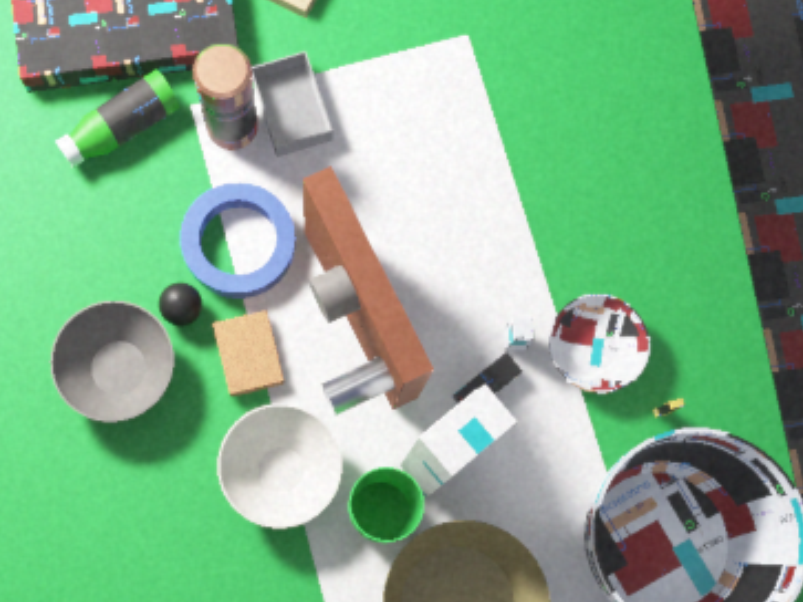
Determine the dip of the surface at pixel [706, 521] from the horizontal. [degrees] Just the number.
1

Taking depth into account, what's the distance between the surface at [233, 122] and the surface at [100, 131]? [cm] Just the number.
13.6

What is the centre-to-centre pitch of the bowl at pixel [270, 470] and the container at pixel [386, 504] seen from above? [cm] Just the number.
10.3

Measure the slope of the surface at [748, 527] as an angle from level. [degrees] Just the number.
77

